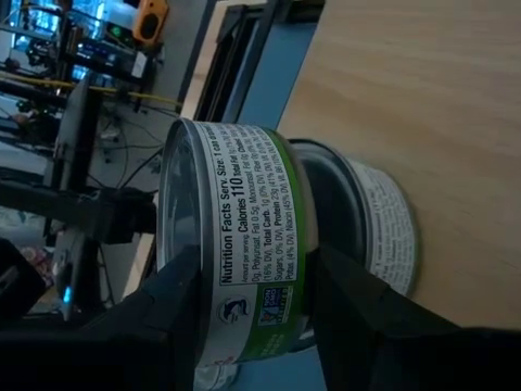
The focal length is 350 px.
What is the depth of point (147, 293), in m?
0.072
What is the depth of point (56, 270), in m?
1.212
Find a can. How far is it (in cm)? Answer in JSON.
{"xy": [236, 211], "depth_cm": 9.3}
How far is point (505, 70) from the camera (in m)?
0.116
